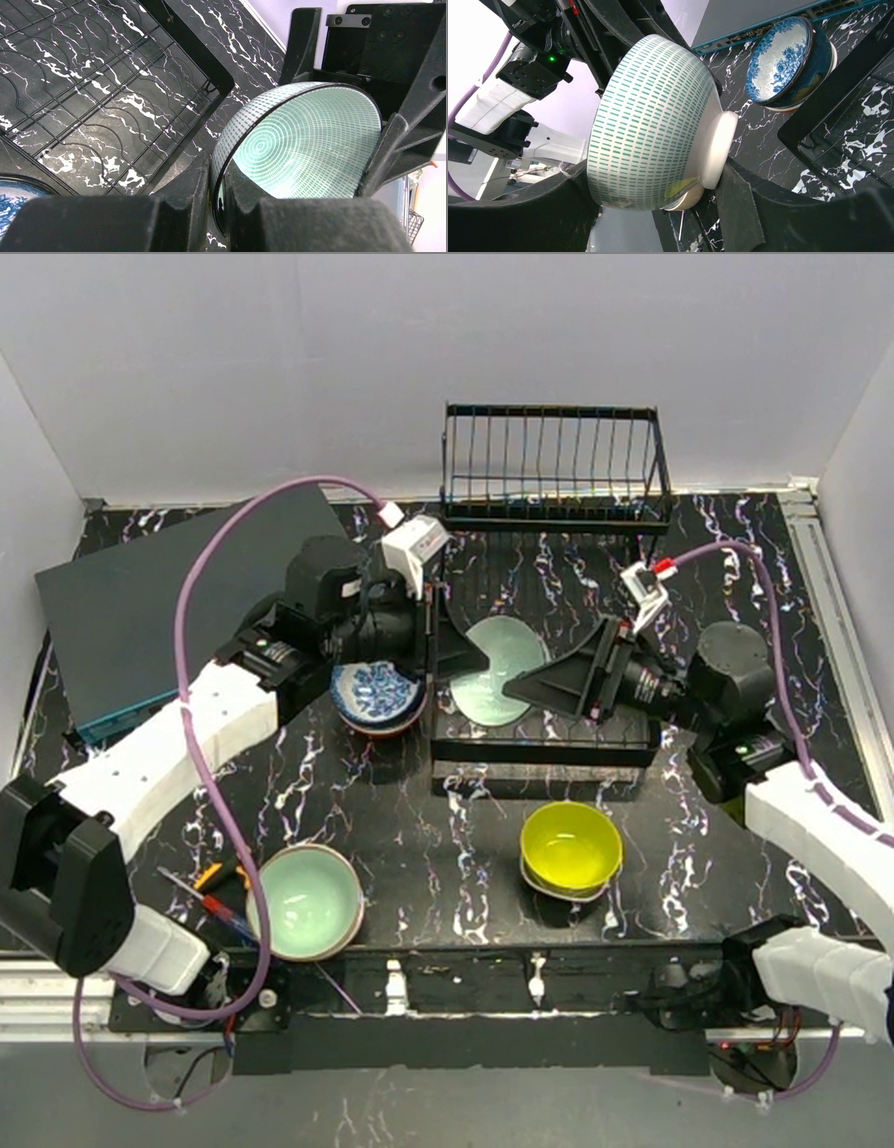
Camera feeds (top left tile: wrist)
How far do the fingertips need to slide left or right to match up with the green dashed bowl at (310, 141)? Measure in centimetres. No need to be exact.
6 right
